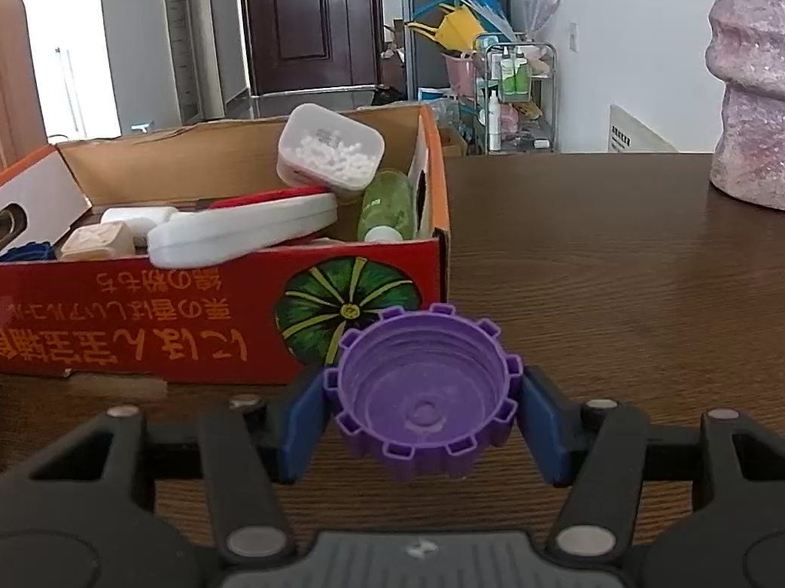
Operator: Measure the width of the purple cap from the image.
Robot: 1.8 in.
Operator: How far does the pink vase lie from the point of view of this shot?
Robot: 12.8 in.
Operator: Say the depth of the box at <253, 318>.
Robot: 8.6 in.
